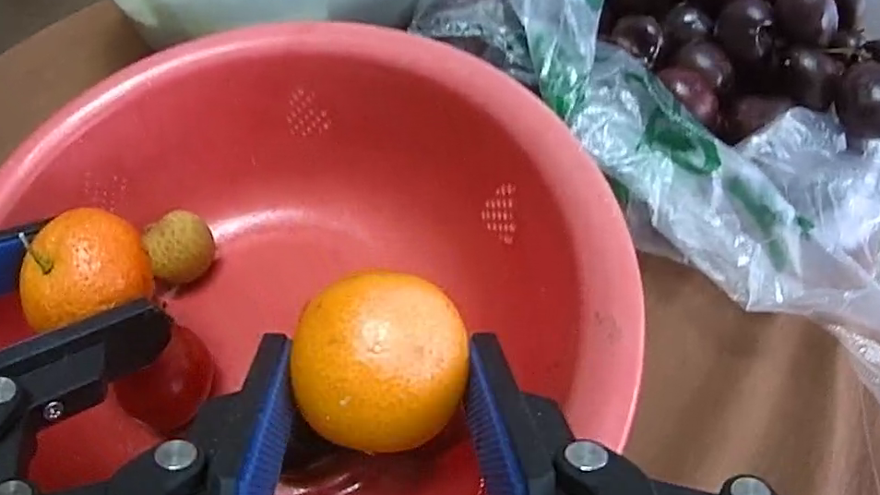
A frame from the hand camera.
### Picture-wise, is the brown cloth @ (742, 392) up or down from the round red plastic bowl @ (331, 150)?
Down.

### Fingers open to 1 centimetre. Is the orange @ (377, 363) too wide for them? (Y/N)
Y.

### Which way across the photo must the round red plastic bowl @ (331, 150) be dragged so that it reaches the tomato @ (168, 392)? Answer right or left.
Left.

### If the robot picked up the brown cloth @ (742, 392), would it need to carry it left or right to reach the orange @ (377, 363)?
Left.

